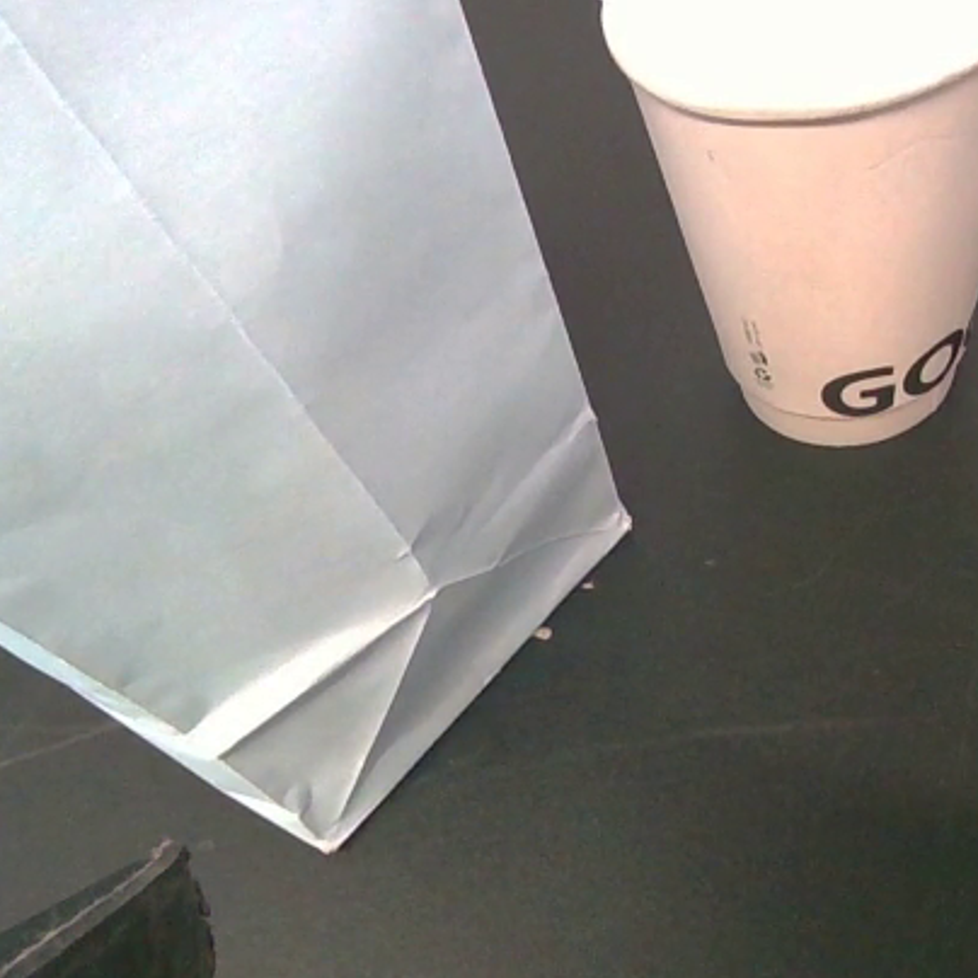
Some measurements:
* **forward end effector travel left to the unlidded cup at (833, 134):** 112 millimetres
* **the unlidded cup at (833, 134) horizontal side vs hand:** right
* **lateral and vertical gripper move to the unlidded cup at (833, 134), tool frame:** right by 33 millimetres and up by 70 millimetres
